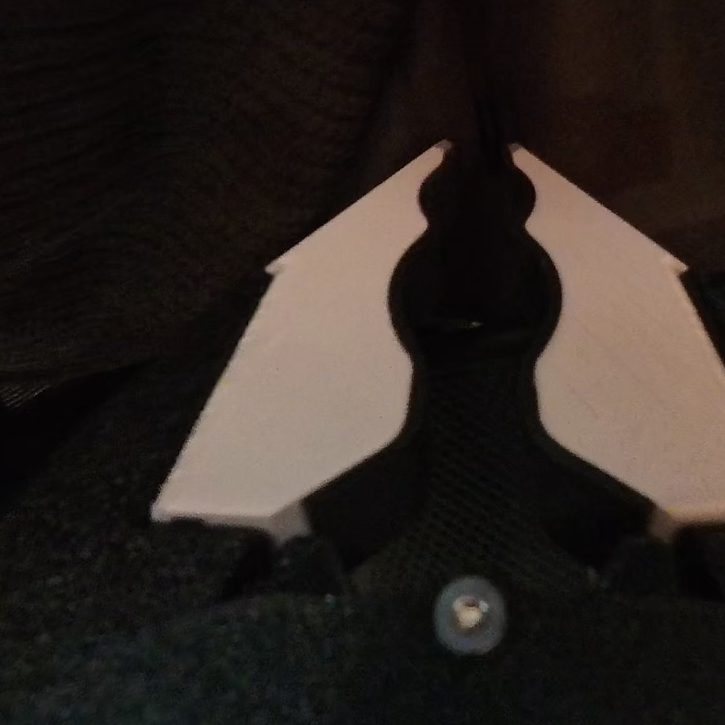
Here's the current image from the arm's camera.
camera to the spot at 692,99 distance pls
11.7 cm.

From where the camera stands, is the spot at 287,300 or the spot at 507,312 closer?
The spot at 287,300.

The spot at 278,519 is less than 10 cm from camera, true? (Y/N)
Y.

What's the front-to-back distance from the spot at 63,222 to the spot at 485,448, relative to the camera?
2.1 cm.

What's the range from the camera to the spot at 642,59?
11.5 cm.

